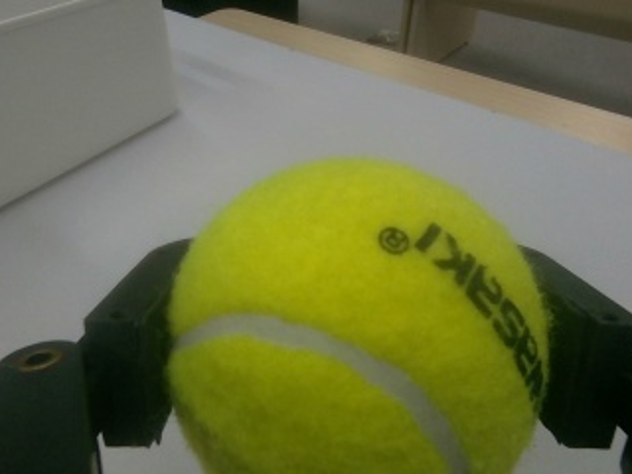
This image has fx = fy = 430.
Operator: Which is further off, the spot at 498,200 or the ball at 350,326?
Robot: the spot at 498,200
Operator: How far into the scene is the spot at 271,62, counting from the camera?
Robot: 0.397 meters
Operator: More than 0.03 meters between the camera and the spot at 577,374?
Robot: yes
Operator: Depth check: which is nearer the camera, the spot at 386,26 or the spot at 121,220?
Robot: the spot at 121,220
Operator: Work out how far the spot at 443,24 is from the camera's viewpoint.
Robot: 1.738 meters
